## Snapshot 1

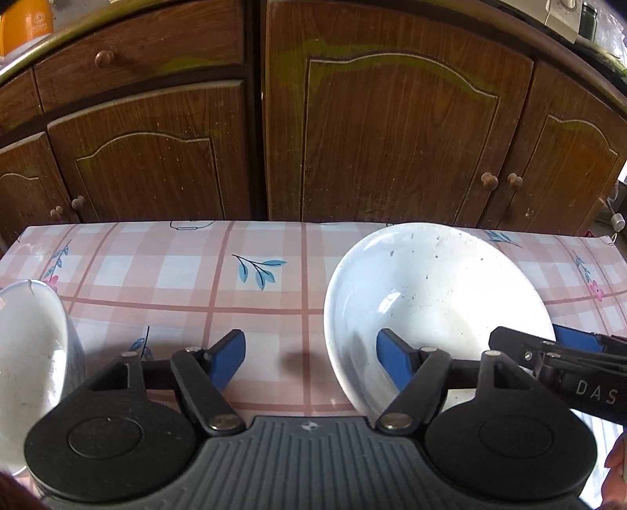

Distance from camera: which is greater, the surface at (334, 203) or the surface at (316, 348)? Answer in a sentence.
My answer is the surface at (334, 203).

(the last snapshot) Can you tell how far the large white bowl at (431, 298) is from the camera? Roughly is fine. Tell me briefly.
Estimated at 8 inches.

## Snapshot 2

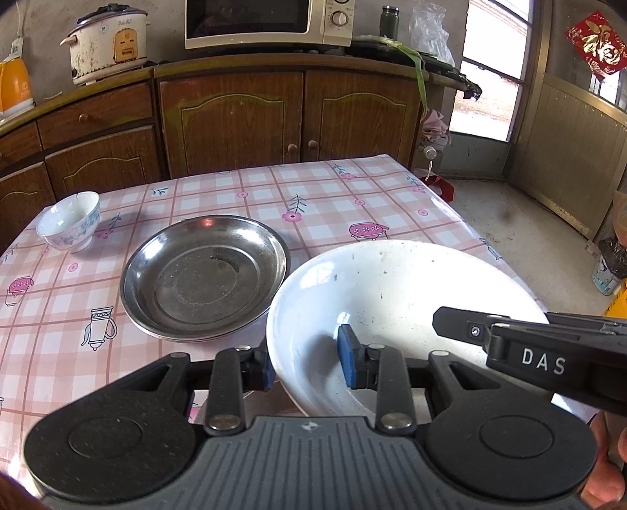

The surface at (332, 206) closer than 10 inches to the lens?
nope

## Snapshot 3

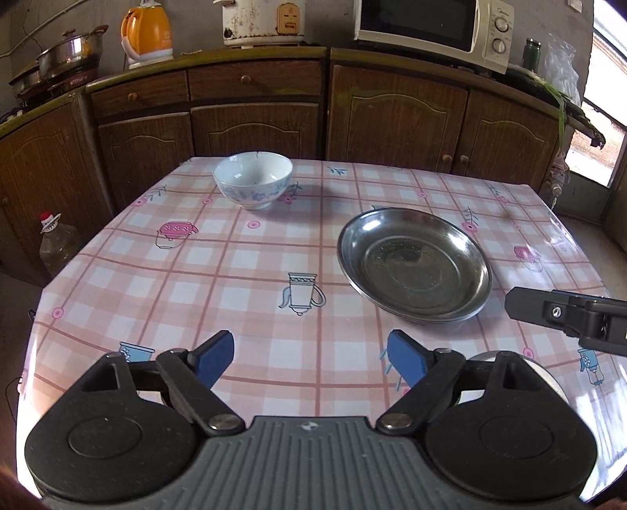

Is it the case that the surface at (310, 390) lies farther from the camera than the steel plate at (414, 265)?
nope

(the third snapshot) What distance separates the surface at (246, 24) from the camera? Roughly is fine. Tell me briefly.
25 inches.

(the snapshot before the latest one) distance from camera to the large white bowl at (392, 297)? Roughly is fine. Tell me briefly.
Somewhere near 7 inches.

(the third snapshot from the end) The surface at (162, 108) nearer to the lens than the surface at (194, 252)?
nope

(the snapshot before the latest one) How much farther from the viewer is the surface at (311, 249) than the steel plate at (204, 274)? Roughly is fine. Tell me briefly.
2 inches more distance.

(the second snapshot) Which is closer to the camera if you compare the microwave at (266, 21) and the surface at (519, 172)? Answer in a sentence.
The microwave at (266, 21) is in front.

